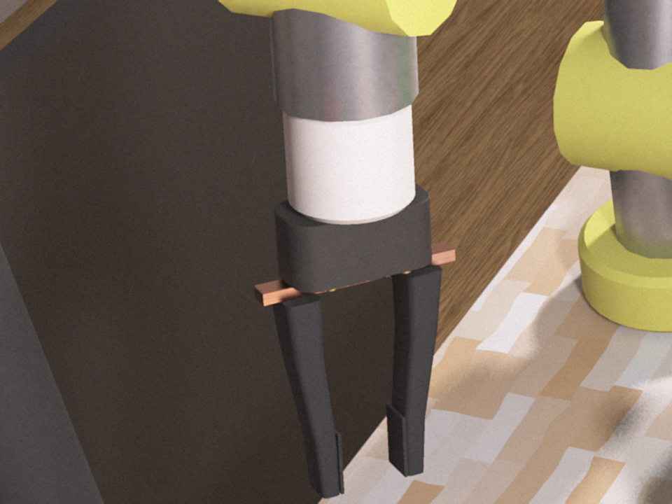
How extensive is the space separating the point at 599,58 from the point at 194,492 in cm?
46.6

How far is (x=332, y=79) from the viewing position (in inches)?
40.50

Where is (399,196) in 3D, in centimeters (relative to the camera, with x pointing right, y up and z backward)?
(2.6, 2.2, -106.1)

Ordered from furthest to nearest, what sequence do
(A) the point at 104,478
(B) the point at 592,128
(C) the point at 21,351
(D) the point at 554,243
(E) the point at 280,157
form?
(E) the point at 280,157 > (A) the point at 104,478 > (D) the point at 554,243 > (B) the point at 592,128 > (C) the point at 21,351

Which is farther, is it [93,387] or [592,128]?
[93,387]

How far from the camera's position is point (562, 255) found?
1442mm

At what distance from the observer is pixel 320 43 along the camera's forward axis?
40.29 inches

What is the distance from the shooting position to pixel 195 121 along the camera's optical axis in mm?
1585

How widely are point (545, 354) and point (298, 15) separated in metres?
0.394

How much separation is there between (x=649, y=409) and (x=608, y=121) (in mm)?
146

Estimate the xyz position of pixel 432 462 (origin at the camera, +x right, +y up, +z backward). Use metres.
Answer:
(0.048, -0.105, -1.307)

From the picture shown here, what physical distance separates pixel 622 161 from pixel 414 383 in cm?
26.3

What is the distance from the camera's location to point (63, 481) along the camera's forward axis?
2.863 feet

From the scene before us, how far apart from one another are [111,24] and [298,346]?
0.455 metres

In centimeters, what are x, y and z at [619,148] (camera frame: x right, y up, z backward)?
(14.3, 5.2, -132.4)

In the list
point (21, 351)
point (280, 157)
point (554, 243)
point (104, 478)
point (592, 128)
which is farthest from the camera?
point (280, 157)

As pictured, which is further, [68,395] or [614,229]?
[68,395]

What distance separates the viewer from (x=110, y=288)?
1530 mm

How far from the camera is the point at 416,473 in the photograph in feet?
3.719

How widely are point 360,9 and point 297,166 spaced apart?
0.083 metres

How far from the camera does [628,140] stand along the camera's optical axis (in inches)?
51.83

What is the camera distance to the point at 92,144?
1.491m

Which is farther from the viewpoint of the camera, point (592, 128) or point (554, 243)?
point (554, 243)
